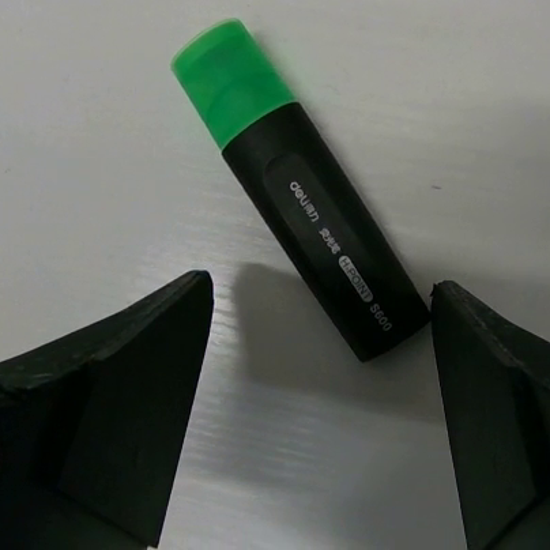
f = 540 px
Width across the green cap seen at (229,81), please.
[A] 2.5 cm
[B] 4.4 cm
=> [A]
Compute the depth of the green cap seen at (229,81) in camera coordinates.
[A] 9.0 cm
[B] 26.1 cm
[C] 44.7 cm
[D] 15.3 cm
=> [D]
